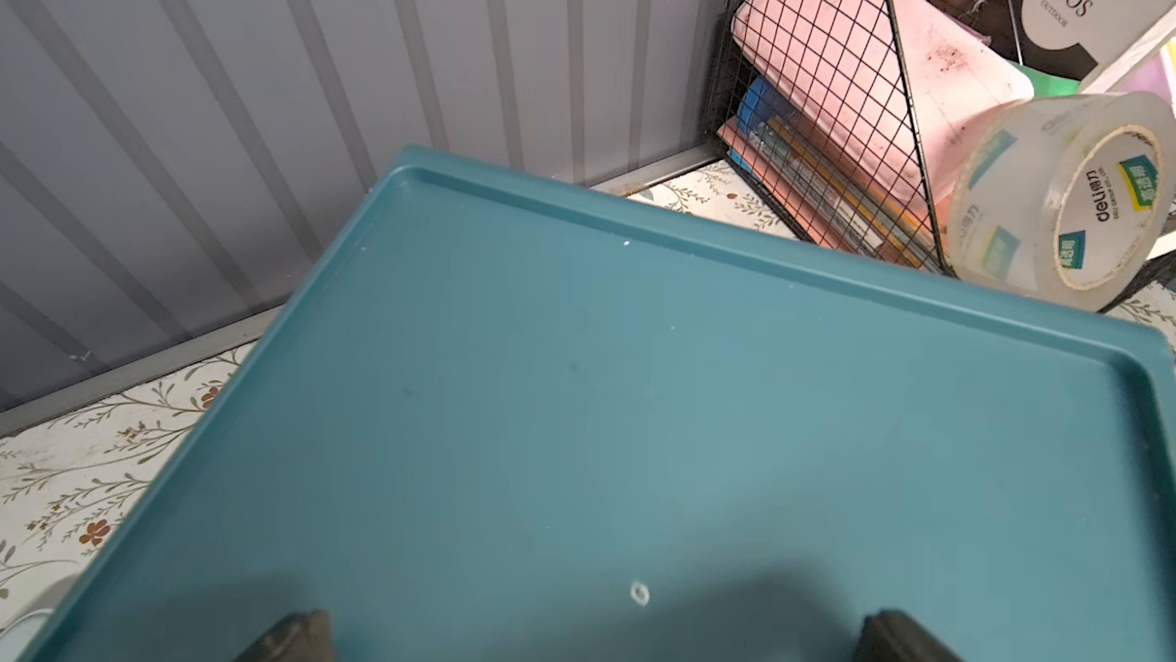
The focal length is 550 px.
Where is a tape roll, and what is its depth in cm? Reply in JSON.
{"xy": [1062, 198], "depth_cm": 27.2}
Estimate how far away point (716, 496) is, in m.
0.113
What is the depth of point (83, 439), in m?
0.361
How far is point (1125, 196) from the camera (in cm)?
31.0
